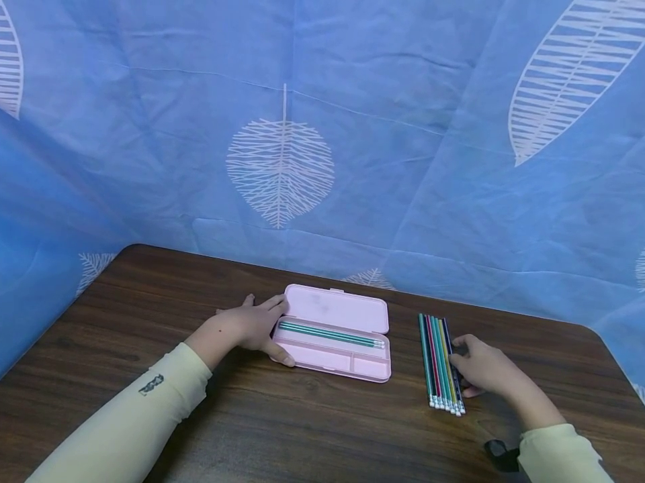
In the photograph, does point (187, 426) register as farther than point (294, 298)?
No

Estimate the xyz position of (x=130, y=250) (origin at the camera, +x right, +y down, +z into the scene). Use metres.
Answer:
(-0.416, 0.022, 0.660)

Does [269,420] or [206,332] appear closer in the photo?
[206,332]

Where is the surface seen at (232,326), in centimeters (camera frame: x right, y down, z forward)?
(-12.2, 12.7, 42.0)

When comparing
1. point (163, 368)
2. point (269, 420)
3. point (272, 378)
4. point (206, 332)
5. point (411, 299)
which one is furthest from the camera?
point (411, 299)

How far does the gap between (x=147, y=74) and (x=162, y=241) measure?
0.39 meters

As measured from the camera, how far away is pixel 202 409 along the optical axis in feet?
1.47

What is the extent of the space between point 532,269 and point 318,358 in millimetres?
398

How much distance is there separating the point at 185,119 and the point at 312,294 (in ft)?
1.34

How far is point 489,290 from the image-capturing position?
641 mm

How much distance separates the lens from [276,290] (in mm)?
632

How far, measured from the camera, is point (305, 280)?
0.67m

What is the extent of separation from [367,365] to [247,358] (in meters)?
0.20

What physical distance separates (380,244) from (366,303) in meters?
0.14

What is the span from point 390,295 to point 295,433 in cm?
34.4

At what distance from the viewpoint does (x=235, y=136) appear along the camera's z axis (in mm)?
435

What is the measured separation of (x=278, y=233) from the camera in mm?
597

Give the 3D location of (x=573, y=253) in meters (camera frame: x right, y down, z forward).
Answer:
(0.398, 0.021, 0.548)

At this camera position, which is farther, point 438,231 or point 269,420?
point 438,231

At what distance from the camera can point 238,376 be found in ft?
1.62

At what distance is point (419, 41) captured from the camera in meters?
0.33

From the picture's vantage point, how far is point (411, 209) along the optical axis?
50.6cm

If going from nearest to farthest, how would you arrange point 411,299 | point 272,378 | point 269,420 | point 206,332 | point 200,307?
1. point 206,332
2. point 269,420
3. point 272,378
4. point 200,307
5. point 411,299
